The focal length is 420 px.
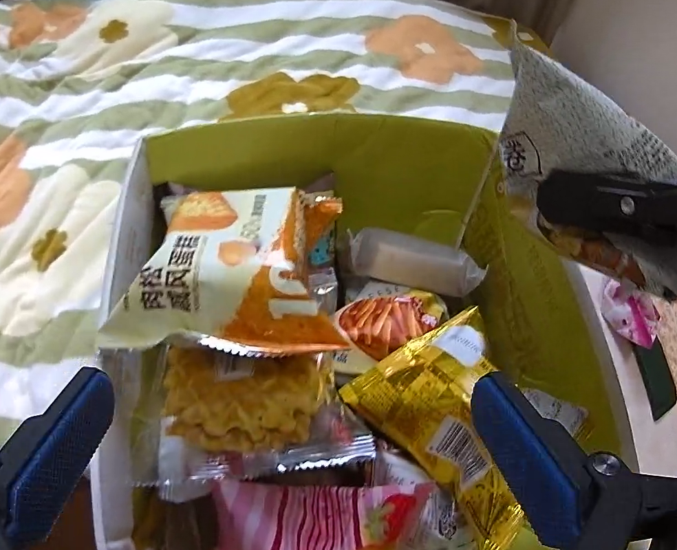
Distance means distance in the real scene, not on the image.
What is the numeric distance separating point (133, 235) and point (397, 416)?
16.0 centimetres

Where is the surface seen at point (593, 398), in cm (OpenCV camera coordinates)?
(15.0, 7.3, 20.8)

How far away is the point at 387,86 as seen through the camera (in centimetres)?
78.4

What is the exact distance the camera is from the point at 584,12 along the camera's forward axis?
3.238ft

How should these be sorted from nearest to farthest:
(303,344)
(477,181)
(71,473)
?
(71,473) → (303,344) → (477,181)

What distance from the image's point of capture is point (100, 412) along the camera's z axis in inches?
3.71

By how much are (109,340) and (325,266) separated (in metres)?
0.131

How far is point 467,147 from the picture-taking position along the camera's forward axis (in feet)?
0.934

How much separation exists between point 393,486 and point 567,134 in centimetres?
16.1

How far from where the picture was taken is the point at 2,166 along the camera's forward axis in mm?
525

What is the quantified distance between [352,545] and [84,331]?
0.419 meters

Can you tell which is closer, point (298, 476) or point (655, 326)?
point (298, 476)

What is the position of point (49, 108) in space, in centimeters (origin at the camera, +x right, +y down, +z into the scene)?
(-53.4, -31.0, 61.2)

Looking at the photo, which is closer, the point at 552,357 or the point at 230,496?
the point at 230,496

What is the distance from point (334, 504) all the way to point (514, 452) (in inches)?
4.30

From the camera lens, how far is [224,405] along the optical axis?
7.01 inches

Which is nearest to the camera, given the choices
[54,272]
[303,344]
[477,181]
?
[303,344]

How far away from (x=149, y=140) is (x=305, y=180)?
107 millimetres

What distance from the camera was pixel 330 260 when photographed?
0.257 metres

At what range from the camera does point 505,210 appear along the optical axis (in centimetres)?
28.6

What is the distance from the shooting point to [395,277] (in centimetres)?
28.1

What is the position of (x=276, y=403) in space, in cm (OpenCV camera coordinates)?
(-2.6, 5.6, 17.7)

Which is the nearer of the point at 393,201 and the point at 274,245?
the point at 274,245
